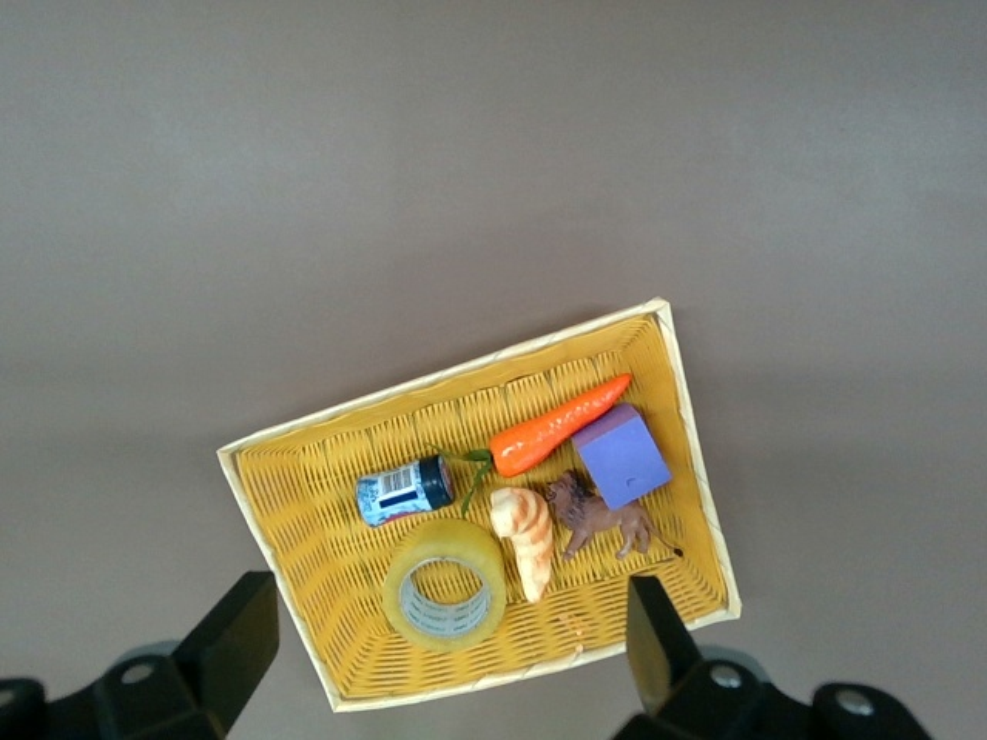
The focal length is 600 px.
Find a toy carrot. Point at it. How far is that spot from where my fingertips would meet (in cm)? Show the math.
Where the fingertips would meet: at (458, 589), depth: about 16.4 cm
Toy carrot: at (522, 446), depth: about 51.8 cm
Ahead = object depth - fingertip depth = 51.8 - 16.4 = 35.4 cm
Right of the fingertips: about 3.2 cm
Down from the fingertips: about 0.4 cm
Straight-line distance = sqrt(ahead^2 + right^2 + down^2) = sqrt(35.4^2 + 3.2^2 + 0.4^2) = 35.5 cm
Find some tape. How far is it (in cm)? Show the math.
Location: (443, 628)
Edges: (444, 520), (444, 651)
Size in pixels = 651 - 520 = 131 px
Physical size: about 12.0 cm
Distance from the camera = focal length * physical size / size in pixels = 600 * 12.0 / 131 = 55.0 cm
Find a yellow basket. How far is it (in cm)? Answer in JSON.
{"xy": [293, 474], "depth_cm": 55.5}
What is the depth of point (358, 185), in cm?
51.2
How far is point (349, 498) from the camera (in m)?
0.567
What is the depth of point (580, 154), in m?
0.503
